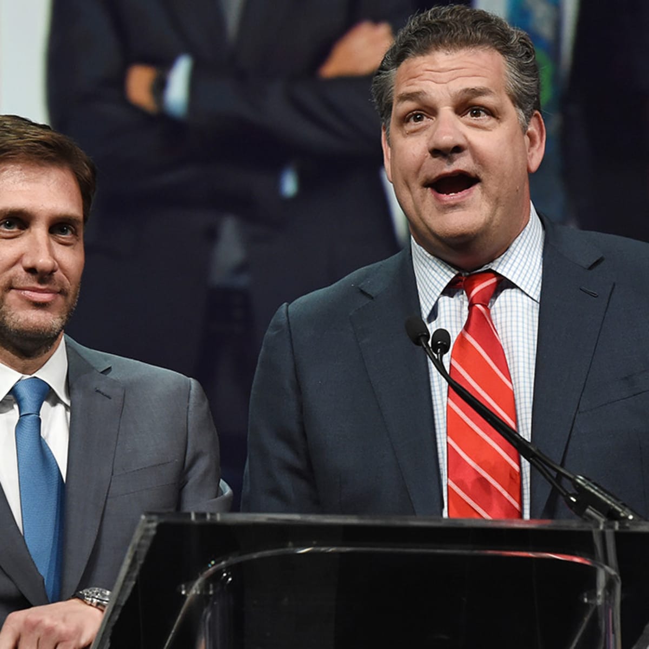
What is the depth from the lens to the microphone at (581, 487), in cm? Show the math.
Edges: (407, 319), (617, 522)
True size across the view ≈ 28.3 cm
Apparent size = √((617 − 407)² + (522 − 319)²) = 292 px
Focal length ≈ 3640 px
Depth = focal length × true size / apparent size = 3640 × 28.3 / 292 = 352.8 cm
